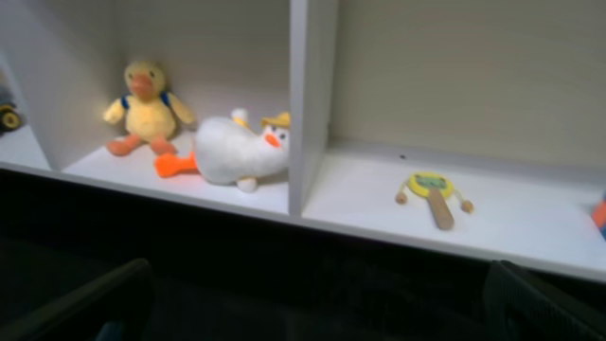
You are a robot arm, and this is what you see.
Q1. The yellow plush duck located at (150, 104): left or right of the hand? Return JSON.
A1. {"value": "left"}

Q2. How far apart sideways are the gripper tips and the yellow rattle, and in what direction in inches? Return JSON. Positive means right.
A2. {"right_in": 5.7}

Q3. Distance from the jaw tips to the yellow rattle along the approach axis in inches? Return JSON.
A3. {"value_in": 9.6}

